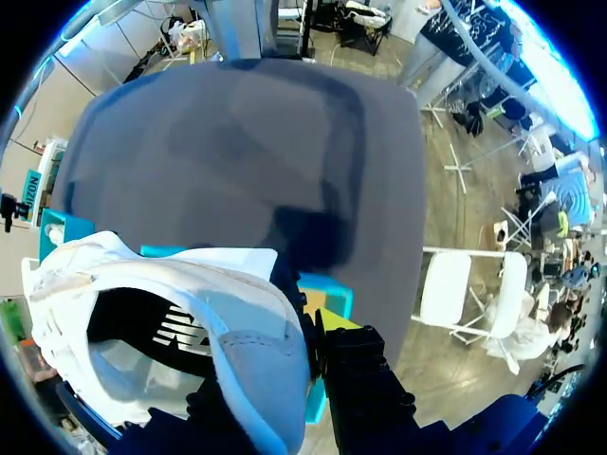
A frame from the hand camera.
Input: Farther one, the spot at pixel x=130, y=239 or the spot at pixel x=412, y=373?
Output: The spot at pixel x=412, y=373.
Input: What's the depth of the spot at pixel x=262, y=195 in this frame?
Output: 17.2 in.
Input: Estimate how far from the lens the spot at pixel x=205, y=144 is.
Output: 17.3 in.
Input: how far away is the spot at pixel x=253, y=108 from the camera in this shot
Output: 18.0 in.
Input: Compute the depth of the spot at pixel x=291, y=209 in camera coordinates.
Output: 17.3 in.
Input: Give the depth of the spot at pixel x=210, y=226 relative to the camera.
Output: 16.7 in.
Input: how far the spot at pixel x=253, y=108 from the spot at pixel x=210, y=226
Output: 13.1 in.
